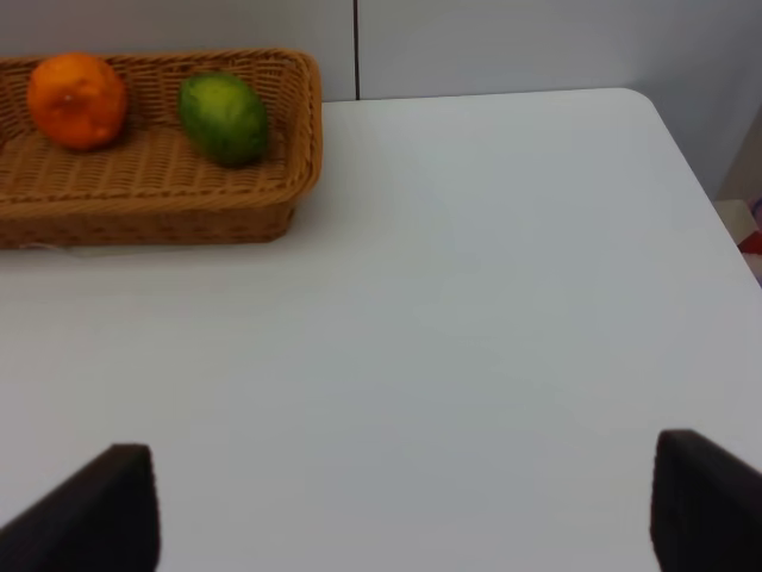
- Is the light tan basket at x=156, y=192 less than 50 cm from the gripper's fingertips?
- yes
